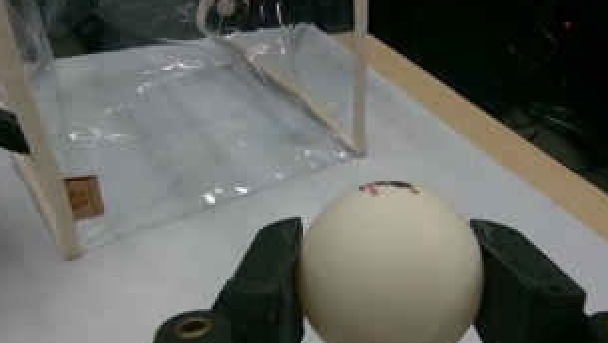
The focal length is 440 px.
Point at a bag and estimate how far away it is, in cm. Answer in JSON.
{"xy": [182, 94], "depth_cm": 42.7}
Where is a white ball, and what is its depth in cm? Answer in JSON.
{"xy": [389, 264], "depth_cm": 7.7}
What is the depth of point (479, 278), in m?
0.084
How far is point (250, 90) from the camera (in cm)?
44.9
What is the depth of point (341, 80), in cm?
48.6
